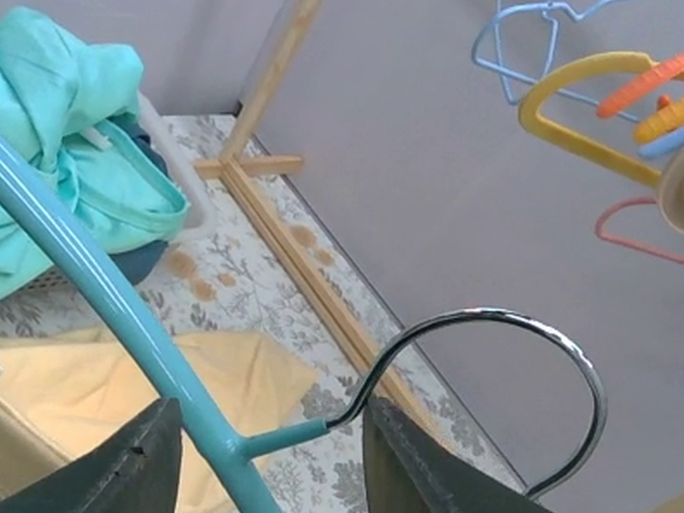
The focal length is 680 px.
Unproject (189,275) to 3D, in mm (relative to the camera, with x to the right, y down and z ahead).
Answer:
(-167, 21, 733)

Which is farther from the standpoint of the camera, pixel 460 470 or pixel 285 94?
pixel 285 94

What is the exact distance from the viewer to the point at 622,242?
2.331ft

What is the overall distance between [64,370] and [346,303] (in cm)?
40.0

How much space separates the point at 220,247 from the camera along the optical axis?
78.8cm

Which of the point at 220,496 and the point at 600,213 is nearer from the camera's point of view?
the point at 220,496

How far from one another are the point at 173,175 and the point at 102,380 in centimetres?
23.2

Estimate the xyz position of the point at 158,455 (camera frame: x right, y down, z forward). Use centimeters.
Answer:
(-3.2, 3.5, 11.3)

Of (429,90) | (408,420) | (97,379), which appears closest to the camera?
(408,420)

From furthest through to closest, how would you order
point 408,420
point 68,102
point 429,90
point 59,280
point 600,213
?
point 429,90 > point 600,213 > point 59,280 > point 68,102 > point 408,420

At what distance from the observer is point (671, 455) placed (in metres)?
0.703

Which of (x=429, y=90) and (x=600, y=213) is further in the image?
(x=429, y=90)

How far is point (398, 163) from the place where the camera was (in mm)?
873

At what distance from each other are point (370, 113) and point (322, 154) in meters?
0.095

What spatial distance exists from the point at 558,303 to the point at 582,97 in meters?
0.214

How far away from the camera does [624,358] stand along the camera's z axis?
0.725m

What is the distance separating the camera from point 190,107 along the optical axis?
0.992 metres

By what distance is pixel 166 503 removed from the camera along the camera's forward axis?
0.120 metres

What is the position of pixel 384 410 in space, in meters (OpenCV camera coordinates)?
(0.008, 0.030, 0.130)

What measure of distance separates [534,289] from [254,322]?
0.314 m

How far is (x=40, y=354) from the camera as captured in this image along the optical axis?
50.3 cm

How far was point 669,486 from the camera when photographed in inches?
27.79
